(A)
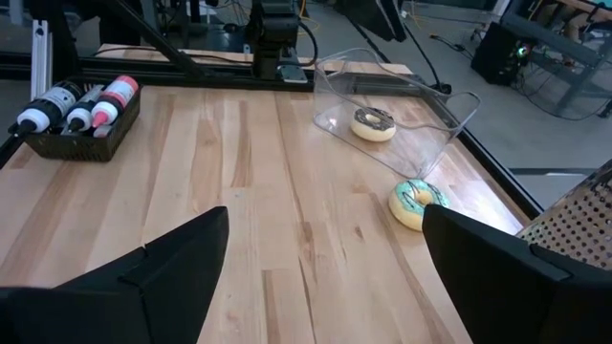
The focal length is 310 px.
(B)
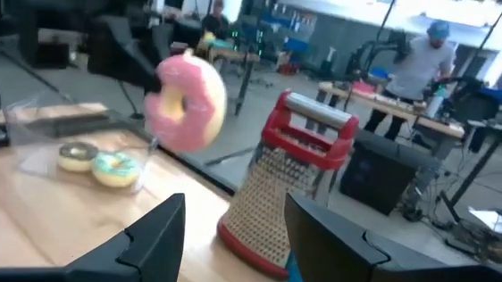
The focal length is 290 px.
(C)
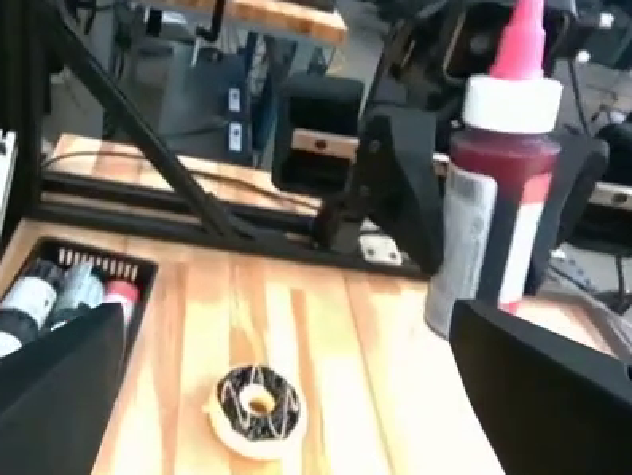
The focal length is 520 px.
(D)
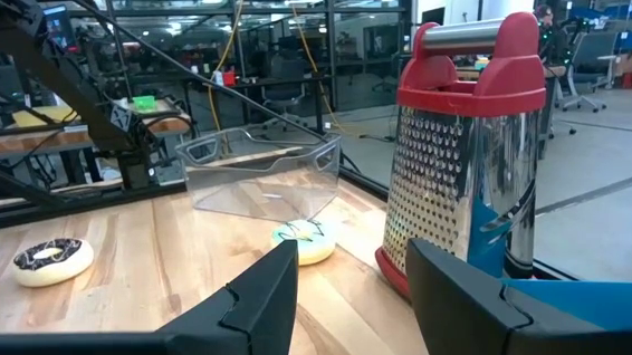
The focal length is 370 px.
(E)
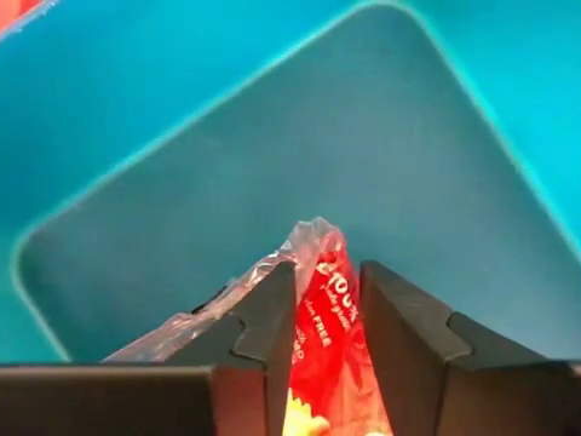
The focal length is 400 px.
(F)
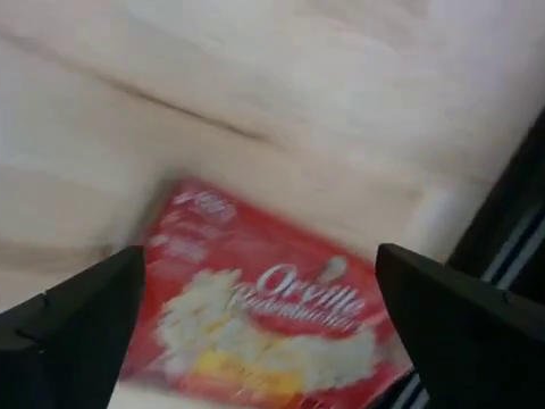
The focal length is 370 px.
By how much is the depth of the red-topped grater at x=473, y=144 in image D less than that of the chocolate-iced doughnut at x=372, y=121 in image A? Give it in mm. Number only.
232

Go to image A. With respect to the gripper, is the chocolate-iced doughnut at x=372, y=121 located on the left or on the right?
right

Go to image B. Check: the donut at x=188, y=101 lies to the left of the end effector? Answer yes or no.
Yes

